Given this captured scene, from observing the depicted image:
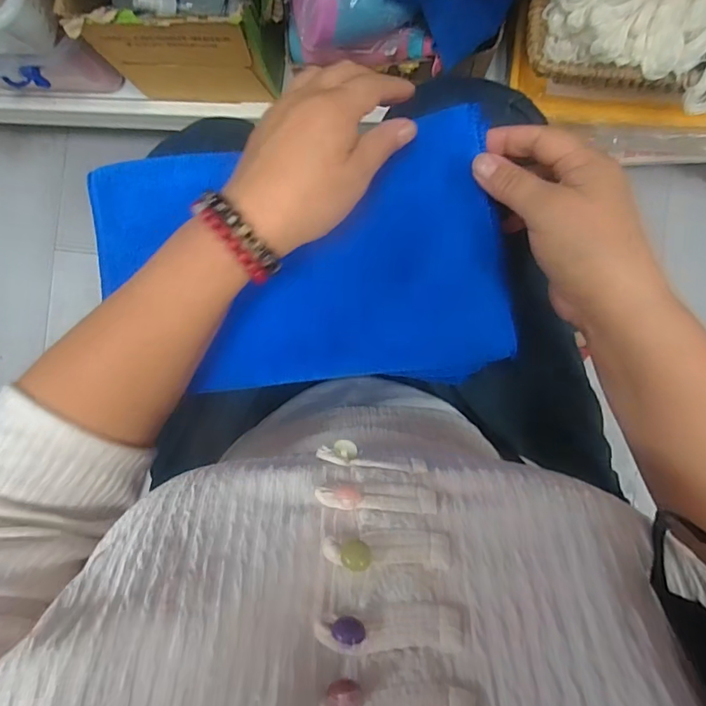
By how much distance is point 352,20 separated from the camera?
16.32 inches

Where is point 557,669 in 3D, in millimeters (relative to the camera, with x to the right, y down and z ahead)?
(64, 100, 171)

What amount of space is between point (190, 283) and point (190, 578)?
0.139 m

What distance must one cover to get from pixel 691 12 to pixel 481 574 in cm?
44.9

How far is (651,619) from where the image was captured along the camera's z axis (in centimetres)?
18.2

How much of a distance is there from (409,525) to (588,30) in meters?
0.421

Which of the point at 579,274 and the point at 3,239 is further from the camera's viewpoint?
the point at 3,239

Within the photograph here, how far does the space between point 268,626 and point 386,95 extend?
279mm

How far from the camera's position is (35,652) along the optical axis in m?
0.151

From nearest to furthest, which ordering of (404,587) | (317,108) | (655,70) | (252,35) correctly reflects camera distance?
(404,587) → (317,108) → (655,70) → (252,35)

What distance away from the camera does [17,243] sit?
2.803 ft

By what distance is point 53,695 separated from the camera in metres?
0.145

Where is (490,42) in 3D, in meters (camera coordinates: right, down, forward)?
(0.135, -0.310, 0.472)

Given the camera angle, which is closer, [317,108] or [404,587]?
[404,587]

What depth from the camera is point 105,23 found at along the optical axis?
43.3 centimetres

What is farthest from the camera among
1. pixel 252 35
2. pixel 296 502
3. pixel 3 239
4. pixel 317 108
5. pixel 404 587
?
pixel 3 239

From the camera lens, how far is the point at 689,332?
0.270m

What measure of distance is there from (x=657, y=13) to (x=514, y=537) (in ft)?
1.398

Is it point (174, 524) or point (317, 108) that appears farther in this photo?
point (317, 108)

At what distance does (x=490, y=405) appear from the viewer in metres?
0.390

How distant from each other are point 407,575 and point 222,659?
74mm

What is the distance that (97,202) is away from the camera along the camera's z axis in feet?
1.103

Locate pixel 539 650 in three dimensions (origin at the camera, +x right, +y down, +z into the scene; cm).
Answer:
(6.1, 9.8, 17.8)
